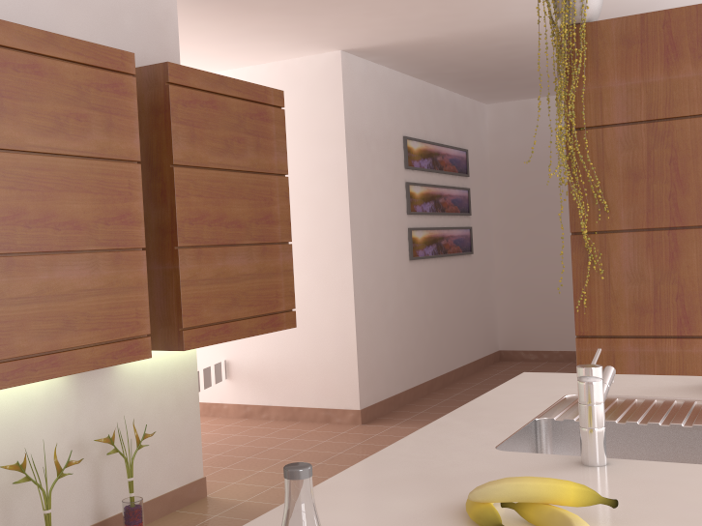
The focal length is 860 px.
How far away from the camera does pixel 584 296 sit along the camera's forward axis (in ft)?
10.9

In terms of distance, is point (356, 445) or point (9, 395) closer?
point (9, 395)

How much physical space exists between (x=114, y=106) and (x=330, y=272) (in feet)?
8.99

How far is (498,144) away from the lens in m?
8.30

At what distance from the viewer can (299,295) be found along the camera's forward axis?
5.92 metres

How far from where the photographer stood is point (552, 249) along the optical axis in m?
8.11

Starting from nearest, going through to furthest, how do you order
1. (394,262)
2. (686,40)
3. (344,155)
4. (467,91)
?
(686,40), (344,155), (394,262), (467,91)

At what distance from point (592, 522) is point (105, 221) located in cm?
240

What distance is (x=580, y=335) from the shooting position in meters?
3.33

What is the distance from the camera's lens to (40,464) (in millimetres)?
3332

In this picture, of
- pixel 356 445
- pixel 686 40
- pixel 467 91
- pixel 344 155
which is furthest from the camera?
pixel 467 91

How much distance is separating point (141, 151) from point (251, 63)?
2.50 m

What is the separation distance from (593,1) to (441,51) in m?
2.71

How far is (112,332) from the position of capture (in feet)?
10.5

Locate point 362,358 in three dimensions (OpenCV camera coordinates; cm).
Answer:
(7, 64, 579)

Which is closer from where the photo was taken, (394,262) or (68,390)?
(68,390)

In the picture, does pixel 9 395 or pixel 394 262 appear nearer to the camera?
pixel 9 395

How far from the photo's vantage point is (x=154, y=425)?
12.9 feet

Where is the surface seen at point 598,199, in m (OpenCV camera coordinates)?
(0.94, -0.24, 3.27)

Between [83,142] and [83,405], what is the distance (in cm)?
113

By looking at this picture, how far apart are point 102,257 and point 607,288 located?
1899 mm

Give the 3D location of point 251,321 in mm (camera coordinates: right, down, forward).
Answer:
(-463, 273, 3999)

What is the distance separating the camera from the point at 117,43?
3800mm
